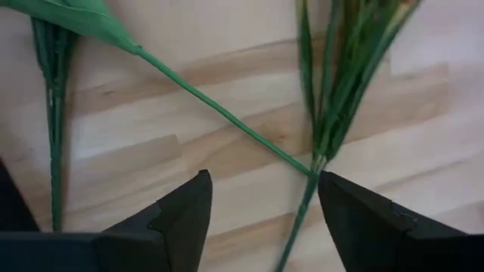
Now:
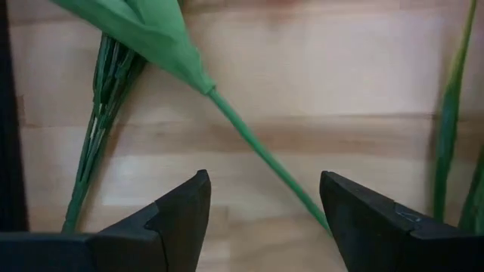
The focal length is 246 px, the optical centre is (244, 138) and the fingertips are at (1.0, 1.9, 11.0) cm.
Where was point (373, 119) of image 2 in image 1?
[260, 49]
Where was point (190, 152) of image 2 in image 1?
[135, 101]
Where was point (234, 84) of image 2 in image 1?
[155, 42]
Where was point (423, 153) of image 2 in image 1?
[296, 66]
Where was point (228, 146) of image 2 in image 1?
[163, 91]
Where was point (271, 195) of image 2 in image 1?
[205, 118]
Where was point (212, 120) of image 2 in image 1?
[146, 73]
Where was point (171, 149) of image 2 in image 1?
[119, 103]
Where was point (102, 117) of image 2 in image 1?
[55, 87]
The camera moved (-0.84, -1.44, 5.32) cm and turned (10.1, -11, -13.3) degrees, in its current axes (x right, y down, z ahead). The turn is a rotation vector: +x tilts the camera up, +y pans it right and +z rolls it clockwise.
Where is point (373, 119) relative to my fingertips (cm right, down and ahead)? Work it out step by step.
Same point in image 1: (260, 49)
Lens distortion: small
Without the rotation = (260, 49) rotated by (-10.1, 11, 13.3) degrees = (322, 104)
Parallax in x = 322 - 373 = -51 px
Pixels from centre = 322 - 244 = 78 px
Depth = (focal length · move right - pixels from centre · move ahead) / parallax = (246 · (-0.84) - 78 · 5.32) / (-51) = (-206.64 - 414.96) / (-51) = -621.6 / (-51) = 12.2 cm
Right of the camera = (x - centre x) · depth / focal length = (373 - 244) · 12.2 / 246 = 6.4 cm
Down from the camera = (y - centre y) · depth / focal length = (119 - 138) · 12.2 / 246 = -0.9 cm
From the fingertips = (right, down, depth) - fingertips = (6.4, -0.9, 12.2) - (1.0, 1.9, 11.0) = (5.4, -2.8, 1.2) cm
Is that point where the fingertips would close? no
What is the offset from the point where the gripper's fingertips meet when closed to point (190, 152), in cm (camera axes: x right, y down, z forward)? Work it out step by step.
Same point in image 1: (135, 101)
Lens distortion: small
Without the rotation = (135, 101) rotated by (-10.1, 11, 13.3) degrees = (194, 128)
Parallax in y = 128 - 152 = -24 px
Pixels from centre = 128 - 138 = -10 px
Depth = (focal length · move down - pixels from centre · move ahead) / parallax = (246 · (-1.44) - (-10) · 5.32) / (-24) = (-354.24 - (-53.2)) / (-24) = -301.04 / (-24) = 12.5 cm
Right of the camera = (x - centre x) · depth / focal length = (190 - 244) · 12.5 / 246 = -2.7 cm
Down from the camera = (y - centre y) · depth / focal length = (152 - 138) · 12.5 / 246 = 0.7 cm
From the fingertips = (right, down, depth) - fingertips = (-2.7, 0.7, 12.5) - (1.0, 1.9, 11.0) = (-3.7, -1.2, 1.5) cm
Is that point where the fingertips would close? no
